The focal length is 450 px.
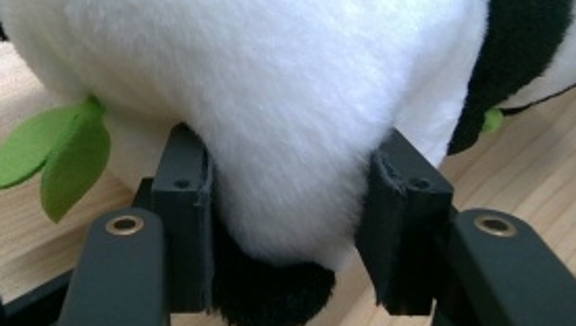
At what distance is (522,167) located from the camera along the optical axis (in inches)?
8.52

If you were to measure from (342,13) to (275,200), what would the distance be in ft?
0.14

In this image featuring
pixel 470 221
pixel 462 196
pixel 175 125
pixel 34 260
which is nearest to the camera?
pixel 470 221

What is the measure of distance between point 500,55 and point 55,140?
0.12 metres

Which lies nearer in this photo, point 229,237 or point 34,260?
point 229,237

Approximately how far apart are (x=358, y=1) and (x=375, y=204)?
0.140ft

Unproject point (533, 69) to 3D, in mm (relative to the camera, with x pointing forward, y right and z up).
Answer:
(142, 72, 28)

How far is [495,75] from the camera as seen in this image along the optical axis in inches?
5.42

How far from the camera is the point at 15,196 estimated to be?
0.14 m

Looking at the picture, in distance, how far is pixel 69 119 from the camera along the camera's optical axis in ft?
0.32

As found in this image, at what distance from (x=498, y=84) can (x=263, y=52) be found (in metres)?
0.08

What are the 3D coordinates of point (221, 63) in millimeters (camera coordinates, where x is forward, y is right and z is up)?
(93, -14, 21)

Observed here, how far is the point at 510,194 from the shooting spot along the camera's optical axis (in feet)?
0.67

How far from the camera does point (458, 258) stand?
7.3 cm

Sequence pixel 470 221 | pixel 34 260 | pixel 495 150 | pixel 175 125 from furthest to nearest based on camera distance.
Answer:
1. pixel 495 150
2. pixel 34 260
3. pixel 175 125
4. pixel 470 221

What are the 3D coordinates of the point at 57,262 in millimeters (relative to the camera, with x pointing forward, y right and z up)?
(130, -70, -30)

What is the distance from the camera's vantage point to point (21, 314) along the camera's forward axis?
0.06 metres

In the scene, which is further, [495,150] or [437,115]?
[495,150]

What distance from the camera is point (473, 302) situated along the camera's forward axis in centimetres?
6.7

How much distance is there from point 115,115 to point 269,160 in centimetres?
4.5

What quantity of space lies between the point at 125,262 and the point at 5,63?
15.0 centimetres

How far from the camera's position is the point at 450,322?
78 millimetres

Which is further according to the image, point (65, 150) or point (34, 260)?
point (34, 260)
